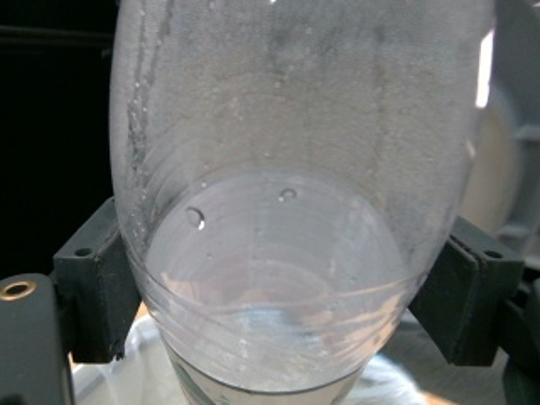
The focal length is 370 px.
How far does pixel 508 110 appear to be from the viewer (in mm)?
136

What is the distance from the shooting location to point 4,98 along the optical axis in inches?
30.18

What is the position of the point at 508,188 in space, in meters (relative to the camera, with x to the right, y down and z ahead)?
(0.091, -0.005, 0.148)

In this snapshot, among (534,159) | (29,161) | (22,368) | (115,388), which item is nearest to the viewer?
(22,368)

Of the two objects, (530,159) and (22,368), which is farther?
(530,159)

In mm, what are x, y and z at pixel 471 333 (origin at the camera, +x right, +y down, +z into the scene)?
(41, 27, 78)

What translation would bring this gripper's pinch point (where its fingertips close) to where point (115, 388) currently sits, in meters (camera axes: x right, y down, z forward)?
(-0.100, 0.116, 0.118)

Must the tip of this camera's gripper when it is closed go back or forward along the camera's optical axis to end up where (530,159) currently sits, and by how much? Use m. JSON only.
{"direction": "forward", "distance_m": 0.027}

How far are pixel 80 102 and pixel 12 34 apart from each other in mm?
205

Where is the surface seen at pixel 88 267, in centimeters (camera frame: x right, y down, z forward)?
(-3.4, 1.2, 6.5)

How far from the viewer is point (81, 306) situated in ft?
0.224

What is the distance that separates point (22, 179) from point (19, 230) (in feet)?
0.429

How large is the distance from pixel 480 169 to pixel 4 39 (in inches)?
37.16

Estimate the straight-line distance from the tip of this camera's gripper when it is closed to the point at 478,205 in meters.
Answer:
0.097

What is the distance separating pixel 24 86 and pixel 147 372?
828mm

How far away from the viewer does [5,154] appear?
31.28 inches

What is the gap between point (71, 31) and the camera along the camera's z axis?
2.759 ft

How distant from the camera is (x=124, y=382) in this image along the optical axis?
0.232m

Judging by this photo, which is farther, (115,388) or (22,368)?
(115,388)

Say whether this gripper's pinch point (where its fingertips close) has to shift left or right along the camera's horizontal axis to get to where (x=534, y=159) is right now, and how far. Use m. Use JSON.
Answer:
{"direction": "right", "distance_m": 0.096}

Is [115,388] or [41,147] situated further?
[41,147]

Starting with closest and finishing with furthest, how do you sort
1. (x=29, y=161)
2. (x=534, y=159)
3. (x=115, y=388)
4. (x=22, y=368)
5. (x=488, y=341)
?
(x=22, y=368) < (x=488, y=341) < (x=534, y=159) < (x=115, y=388) < (x=29, y=161)

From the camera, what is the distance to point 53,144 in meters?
0.878

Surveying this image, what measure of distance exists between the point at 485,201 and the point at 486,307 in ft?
0.303

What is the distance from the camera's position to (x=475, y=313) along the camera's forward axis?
0.077 metres

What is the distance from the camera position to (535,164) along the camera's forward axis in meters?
0.140

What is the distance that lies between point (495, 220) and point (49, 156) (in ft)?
3.206
